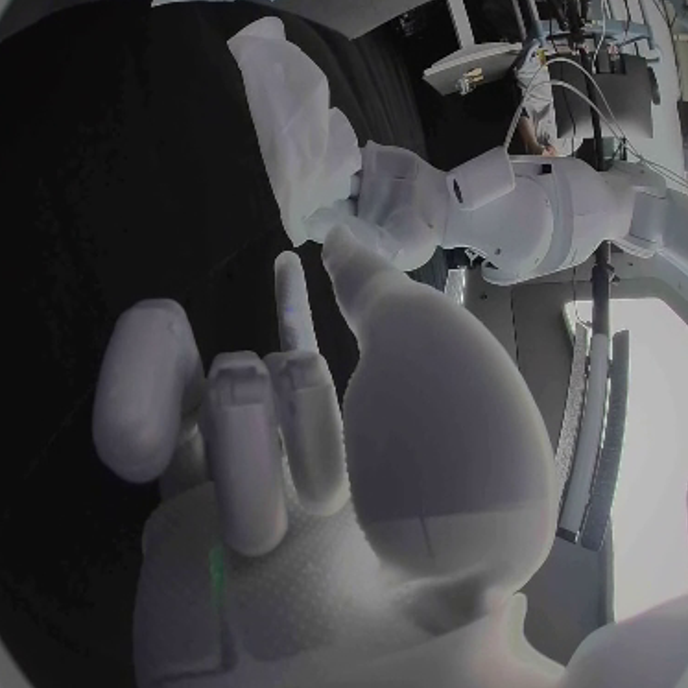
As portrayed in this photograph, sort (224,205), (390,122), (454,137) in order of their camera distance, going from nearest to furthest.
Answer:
(224,205)
(390,122)
(454,137)

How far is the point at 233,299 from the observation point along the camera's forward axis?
571 millimetres

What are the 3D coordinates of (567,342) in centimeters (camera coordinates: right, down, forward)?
(180.8, 0.8, 155.6)

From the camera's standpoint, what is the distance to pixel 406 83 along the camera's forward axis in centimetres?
171.1

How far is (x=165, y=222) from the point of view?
1.375 feet

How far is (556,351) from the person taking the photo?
1584mm

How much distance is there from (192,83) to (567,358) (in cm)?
243.1

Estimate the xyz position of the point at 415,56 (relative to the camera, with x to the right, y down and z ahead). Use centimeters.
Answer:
(64.4, -209.3, 163.2)

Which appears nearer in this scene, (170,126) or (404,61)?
(170,126)

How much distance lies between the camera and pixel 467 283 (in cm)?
268.4

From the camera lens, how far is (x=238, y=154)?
0.550m

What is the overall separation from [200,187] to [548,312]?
2581mm

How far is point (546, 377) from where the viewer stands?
4.992ft

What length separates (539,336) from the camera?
175.3 centimetres

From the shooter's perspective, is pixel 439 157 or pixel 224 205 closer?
pixel 224 205

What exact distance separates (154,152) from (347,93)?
0.966m

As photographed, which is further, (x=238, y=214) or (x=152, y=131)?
(x=238, y=214)

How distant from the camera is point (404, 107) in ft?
5.336

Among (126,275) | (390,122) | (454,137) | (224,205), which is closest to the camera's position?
(126,275)

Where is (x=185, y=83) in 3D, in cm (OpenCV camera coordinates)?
(-38.4, -48.9, 39.9)

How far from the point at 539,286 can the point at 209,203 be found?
278.4 cm

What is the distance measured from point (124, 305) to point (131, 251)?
0.272 ft

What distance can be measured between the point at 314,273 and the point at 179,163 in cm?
47.6
